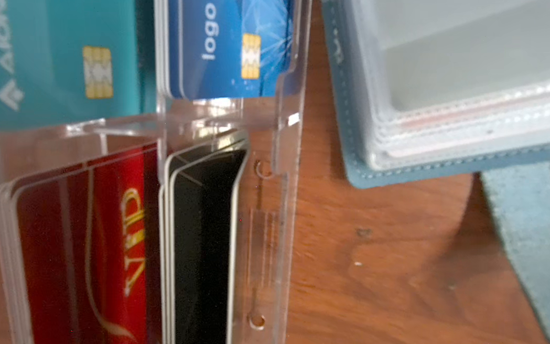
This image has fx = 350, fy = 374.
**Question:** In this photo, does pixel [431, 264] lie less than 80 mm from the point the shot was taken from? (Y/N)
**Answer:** N.

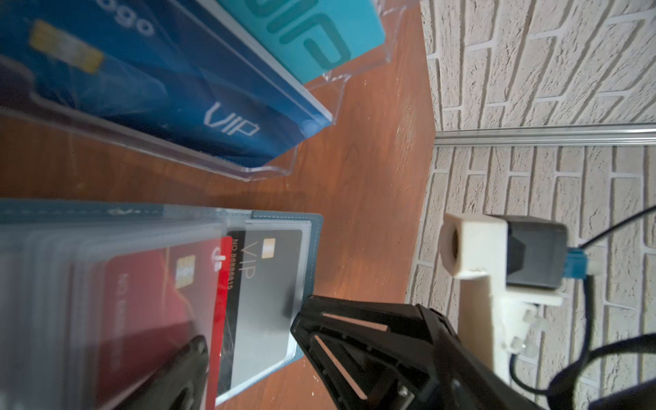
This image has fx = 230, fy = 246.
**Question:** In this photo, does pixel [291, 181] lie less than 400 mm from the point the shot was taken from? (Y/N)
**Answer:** Y.

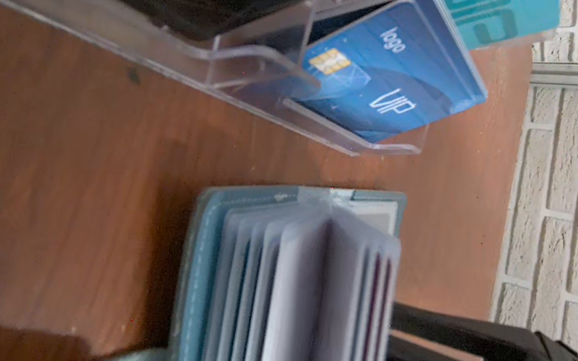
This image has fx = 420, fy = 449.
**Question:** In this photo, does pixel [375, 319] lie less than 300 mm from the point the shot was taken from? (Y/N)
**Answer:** Y.

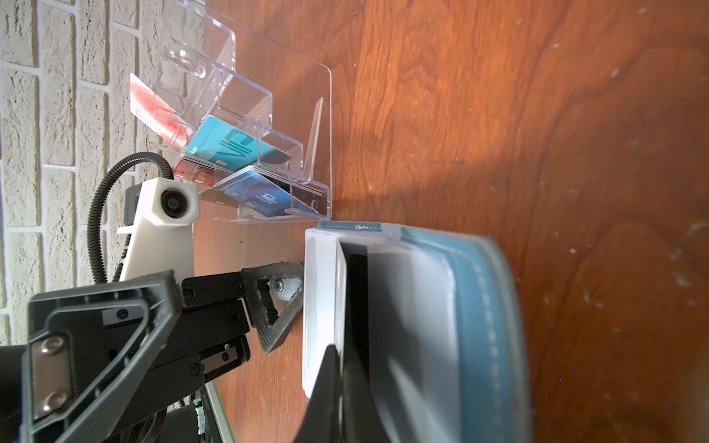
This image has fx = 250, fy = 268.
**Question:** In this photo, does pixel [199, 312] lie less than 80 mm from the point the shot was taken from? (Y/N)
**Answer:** N.

